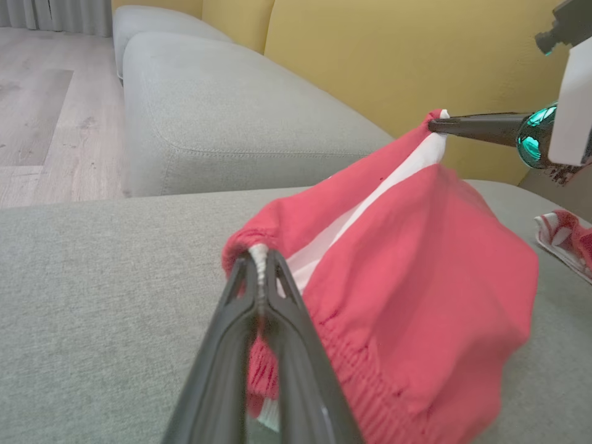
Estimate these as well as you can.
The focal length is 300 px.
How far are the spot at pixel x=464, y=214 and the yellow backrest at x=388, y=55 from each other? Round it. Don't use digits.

sixty-eight centimetres

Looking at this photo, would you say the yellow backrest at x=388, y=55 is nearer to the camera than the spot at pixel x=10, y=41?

yes

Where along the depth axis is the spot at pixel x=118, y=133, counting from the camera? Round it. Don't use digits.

one hundred thirteen centimetres

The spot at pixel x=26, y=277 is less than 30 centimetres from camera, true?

yes

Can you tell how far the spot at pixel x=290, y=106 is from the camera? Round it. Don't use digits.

sixty-four centimetres

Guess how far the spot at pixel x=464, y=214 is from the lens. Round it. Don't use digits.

twenty-six centimetres

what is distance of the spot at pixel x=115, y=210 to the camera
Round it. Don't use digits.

twenty-four centimetres

